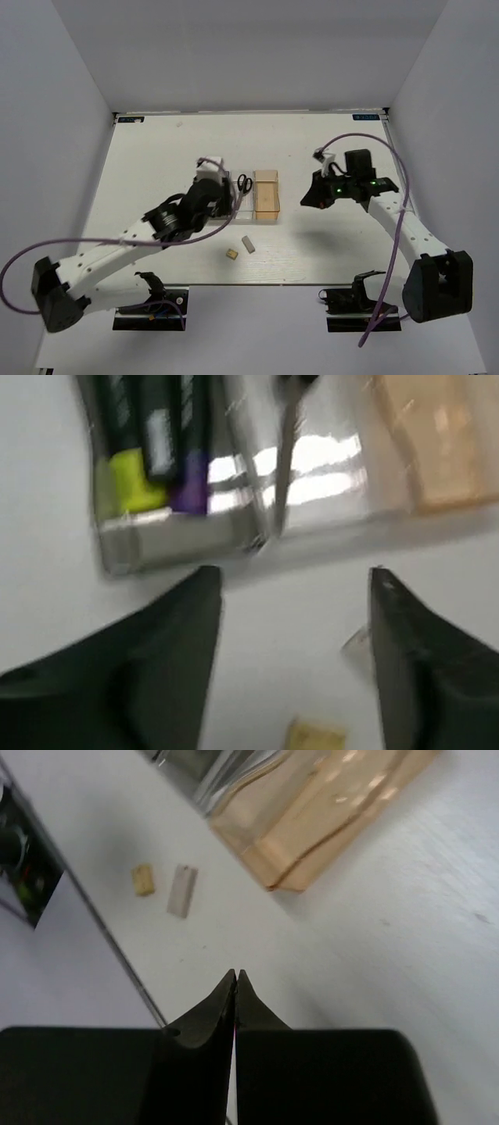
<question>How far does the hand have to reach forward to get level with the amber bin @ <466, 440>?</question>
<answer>195mm</answer>
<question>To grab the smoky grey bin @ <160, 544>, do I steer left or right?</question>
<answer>left</answer>
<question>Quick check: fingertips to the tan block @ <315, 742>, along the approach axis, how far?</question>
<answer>15mm</answer>
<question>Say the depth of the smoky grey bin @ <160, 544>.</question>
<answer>322mm</answer>
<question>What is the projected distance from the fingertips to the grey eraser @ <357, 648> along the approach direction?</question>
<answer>64mm</answer>
